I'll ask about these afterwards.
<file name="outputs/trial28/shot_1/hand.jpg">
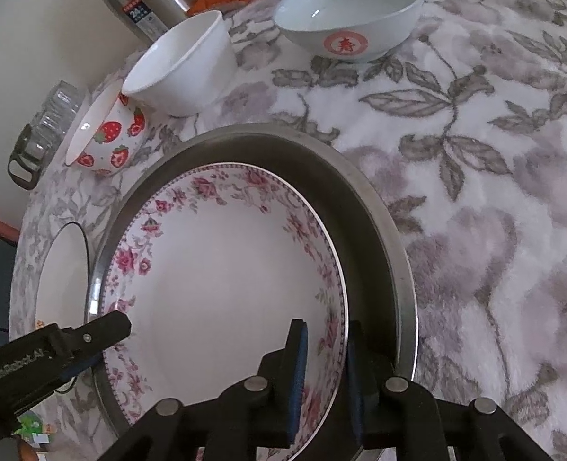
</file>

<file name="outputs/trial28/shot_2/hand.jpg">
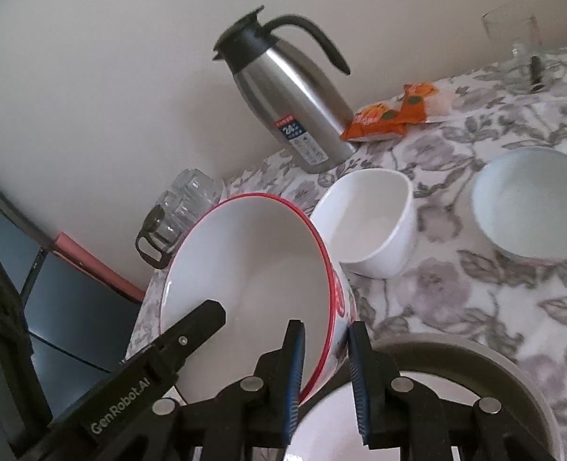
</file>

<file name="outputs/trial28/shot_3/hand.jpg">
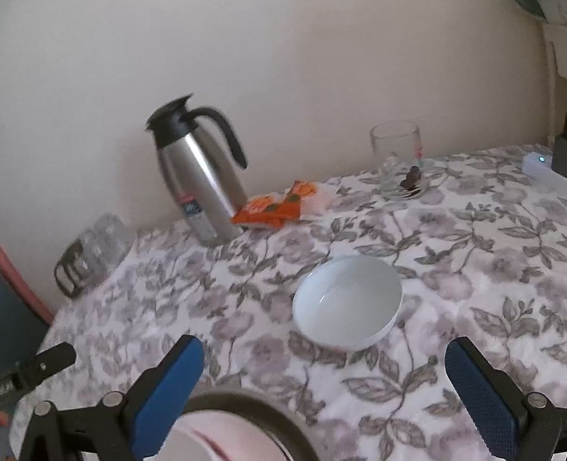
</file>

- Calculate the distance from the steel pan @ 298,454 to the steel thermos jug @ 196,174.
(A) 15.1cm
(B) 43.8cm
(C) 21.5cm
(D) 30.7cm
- B
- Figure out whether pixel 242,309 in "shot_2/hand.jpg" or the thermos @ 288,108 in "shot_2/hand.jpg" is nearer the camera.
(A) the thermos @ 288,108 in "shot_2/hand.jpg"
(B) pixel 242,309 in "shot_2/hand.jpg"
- B
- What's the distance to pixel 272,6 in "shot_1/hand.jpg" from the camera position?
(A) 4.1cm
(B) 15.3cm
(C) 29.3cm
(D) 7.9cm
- C
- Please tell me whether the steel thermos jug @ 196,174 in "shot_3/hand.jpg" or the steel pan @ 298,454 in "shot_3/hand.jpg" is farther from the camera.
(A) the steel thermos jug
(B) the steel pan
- A
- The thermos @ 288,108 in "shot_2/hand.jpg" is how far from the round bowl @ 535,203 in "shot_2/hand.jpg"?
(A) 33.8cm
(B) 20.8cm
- A
